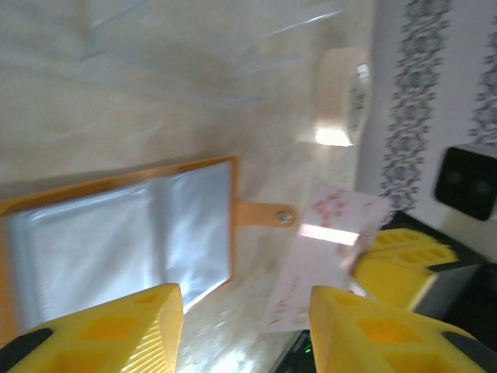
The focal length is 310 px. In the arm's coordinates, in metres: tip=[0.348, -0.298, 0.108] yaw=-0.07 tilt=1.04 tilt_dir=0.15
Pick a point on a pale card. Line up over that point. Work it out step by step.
Pale card: at (324, 246)
Where the gripper would land: (91, 241)
Gap right in the picture ≈ 0.074 m
Gap up in the picture ≈ -0.012 m
Picture right, in the arm's axes = (cos(yaw), sin(yaw)) = (cos(-0.07), sin(-0.07)) = (0.998, -0.070)
Picture up, in the arm's axes = (-sin(yaw), cos(yaw)) = (0.070, 0.998)
Move = gap right * picture right + gap up * picture up = 0.074 * (0.998, -0.070) + (-0.012) * (0.070, 0.998) = (0.073, -0.017) m
Goal = tip + move = (0.348, -0.298) + (0.073, -0.017) = (0.421, -0.315) m
Length of the move = sqrt(0.073^2 + (-0.017)^2) = 0.075 m
Lined up before the move (within 0.02 m)? 0.075 >= 0.02, so no
